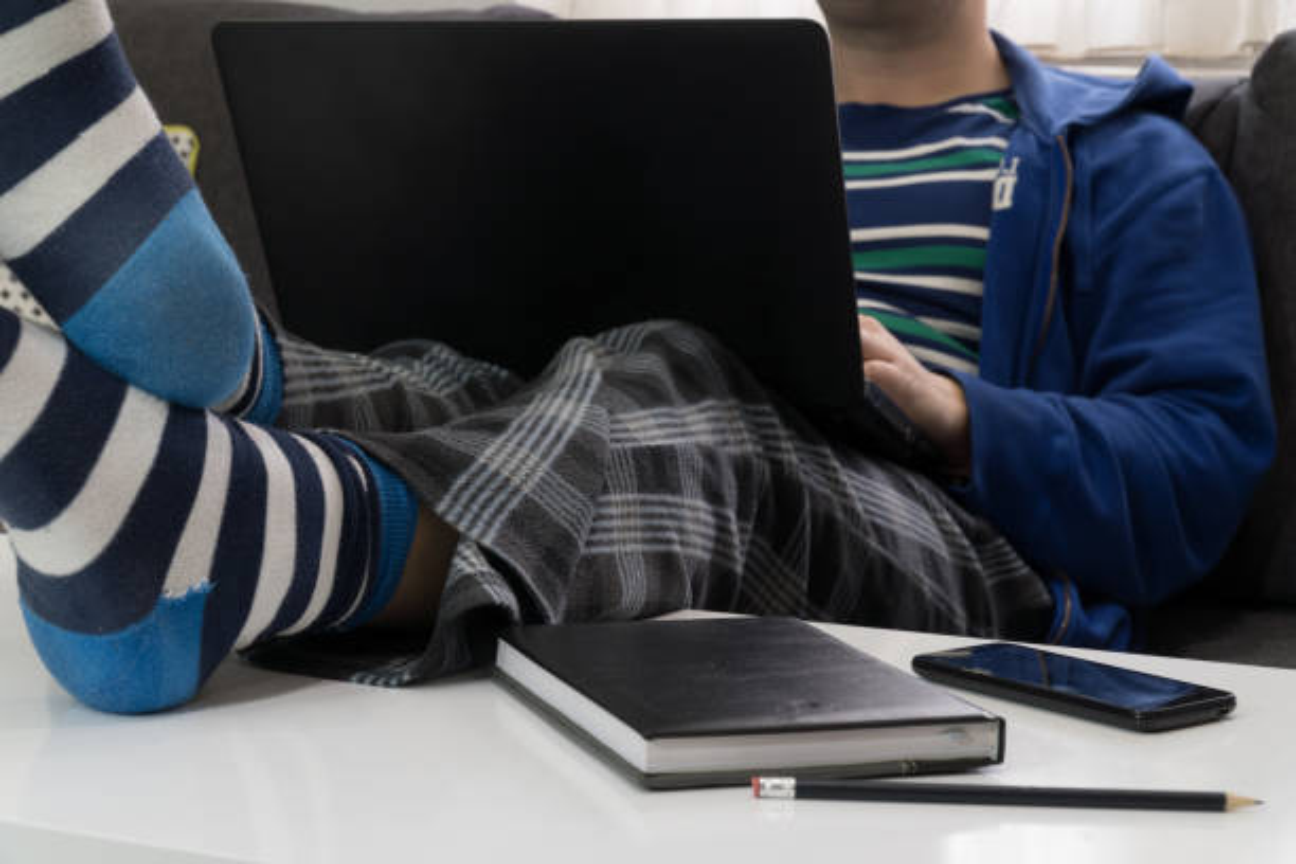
Of the black notebook seen at <742, 699> and the laptop seen at <555, 191>, the one farther from the camera is the laptop.
Looking through the camera, the smartphone seen at <1074, 685> is about 0.98 metres away.
The estimated distance from the laptop seen at <555, 191> to the smartphone seen at <1074, 685> is 0.45 metres.
